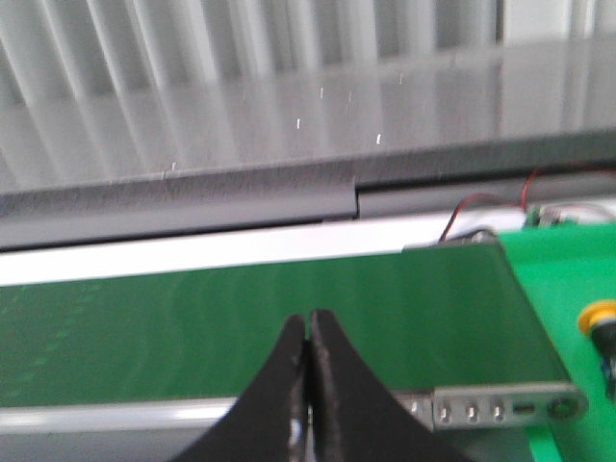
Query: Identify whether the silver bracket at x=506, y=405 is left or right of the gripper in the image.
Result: Right for the silver bracket at x=506, y=405.
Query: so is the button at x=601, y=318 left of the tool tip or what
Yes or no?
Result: No
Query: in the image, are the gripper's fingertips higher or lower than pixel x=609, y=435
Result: In the image, the gripper's fingertips appear higher than pixel x=609, y=435.
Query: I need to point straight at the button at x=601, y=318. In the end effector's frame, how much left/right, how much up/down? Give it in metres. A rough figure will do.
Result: Shift 0.20 m to the right and 0.10 m down.
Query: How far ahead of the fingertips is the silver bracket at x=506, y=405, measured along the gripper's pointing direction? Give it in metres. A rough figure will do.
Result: 0.10 m ahead.
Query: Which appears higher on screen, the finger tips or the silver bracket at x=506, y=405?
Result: In the picture, the finger tips appear higher than the silver bracket at x=506, y=405.
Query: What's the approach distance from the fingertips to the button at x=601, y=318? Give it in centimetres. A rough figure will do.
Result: Approx. 18 cm.
